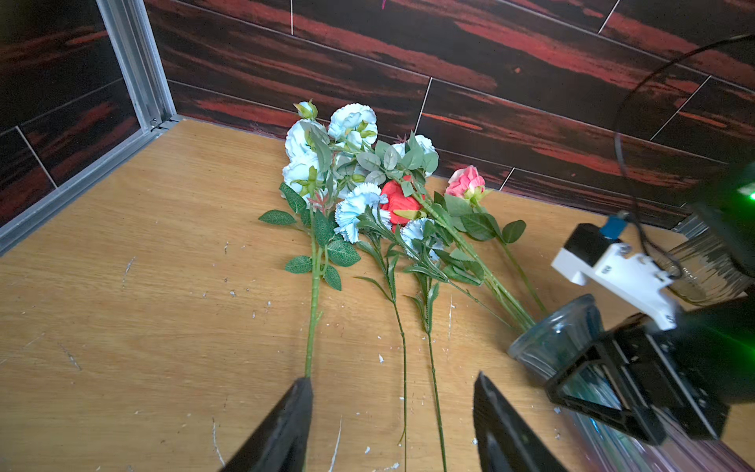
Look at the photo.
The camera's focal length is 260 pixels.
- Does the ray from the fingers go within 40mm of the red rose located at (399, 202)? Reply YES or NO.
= YES
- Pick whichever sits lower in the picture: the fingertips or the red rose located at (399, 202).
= the fingertips
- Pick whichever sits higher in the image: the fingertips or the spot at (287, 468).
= the fingertips
